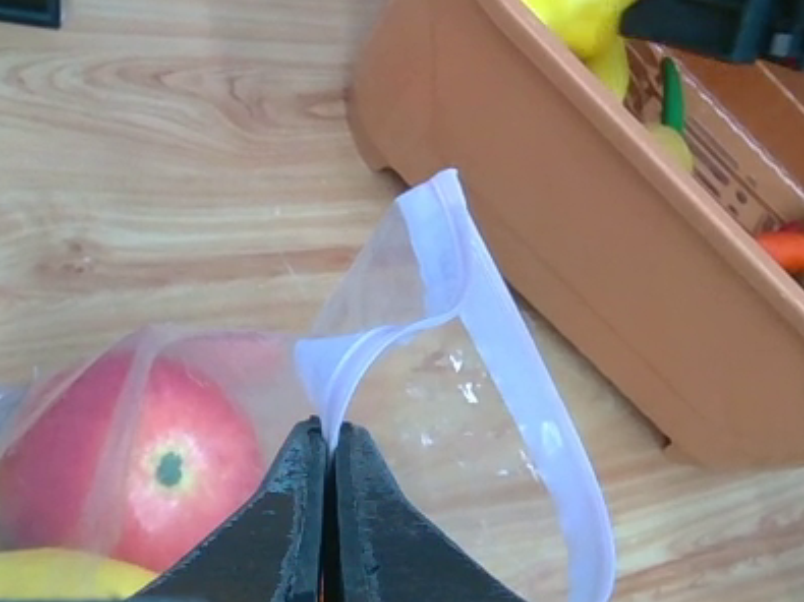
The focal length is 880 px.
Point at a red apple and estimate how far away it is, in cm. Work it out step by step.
Location: (159, 480)
Opposite edges: (114, 558), (150, 362)
Apparent size = sqrt((150 - 114)^2 + (558 - 362)^2) = 199 px
True size: about 5.9 cm
Depth = focal length * true size / apparent size = 880 * 5.9 / 199 = 26.1 cm
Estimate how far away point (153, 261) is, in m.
0.435
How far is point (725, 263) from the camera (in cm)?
36.5
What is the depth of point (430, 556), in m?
0.091
